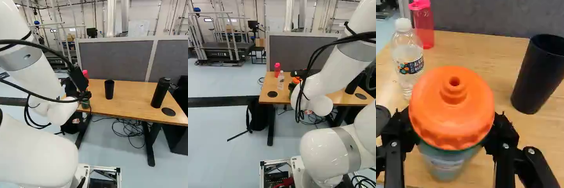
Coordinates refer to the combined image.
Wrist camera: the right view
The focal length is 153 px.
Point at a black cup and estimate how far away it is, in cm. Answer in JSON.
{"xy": [544, 73], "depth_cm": 27.5}
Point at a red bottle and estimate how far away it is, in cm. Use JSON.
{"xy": [423, 22], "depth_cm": 50.4}
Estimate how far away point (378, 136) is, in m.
0.306
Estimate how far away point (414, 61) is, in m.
0.296
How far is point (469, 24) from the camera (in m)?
0.684
